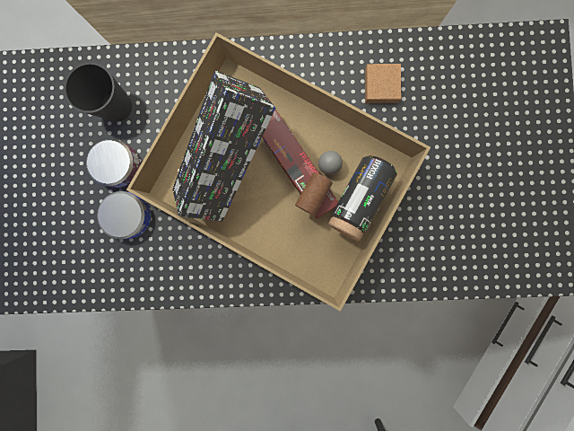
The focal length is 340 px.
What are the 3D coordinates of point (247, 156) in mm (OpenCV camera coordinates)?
(-57, -86, 495)

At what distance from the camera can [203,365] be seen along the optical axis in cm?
138.8

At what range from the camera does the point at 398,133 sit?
1.782ft

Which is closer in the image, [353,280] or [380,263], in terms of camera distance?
[353,280]

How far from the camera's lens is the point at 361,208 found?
52.6 cm

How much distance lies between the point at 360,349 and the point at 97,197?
1.147 metres

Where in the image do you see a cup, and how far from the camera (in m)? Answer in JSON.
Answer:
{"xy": [95, 92], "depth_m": 0.611}

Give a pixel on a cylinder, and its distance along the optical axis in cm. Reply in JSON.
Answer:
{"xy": [314, 193], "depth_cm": 54.0}

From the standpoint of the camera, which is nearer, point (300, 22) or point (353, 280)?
point (353, 280)

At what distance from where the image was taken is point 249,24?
44.31 inches

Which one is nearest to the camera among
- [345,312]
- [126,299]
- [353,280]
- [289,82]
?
[353,280]

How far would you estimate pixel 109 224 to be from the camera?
0.593m

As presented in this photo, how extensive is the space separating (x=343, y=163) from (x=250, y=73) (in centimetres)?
24.2

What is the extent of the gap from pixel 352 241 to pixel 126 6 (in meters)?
0.991

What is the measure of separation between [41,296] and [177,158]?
1.183 feet

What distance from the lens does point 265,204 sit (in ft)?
2.026

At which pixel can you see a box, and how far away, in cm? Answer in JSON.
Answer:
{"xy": [221, 147], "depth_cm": 46.9}

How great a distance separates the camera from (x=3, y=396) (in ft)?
4.083

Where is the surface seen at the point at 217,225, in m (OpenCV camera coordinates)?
(-0.128, 0.019, 0.619)

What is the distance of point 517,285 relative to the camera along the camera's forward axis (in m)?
0.601
